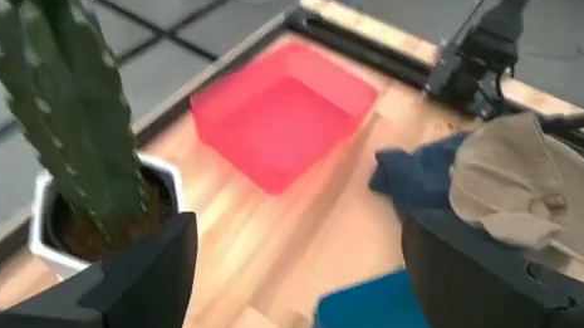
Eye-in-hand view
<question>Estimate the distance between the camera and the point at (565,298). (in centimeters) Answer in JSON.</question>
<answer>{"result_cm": 6.5}</answer>
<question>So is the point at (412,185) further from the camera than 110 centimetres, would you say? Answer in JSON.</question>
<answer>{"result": false}</answer>
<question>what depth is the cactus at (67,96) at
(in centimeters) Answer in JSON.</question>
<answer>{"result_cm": 20.6}</answer>
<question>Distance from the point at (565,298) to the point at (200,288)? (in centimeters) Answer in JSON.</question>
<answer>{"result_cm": 45.4}</answer>
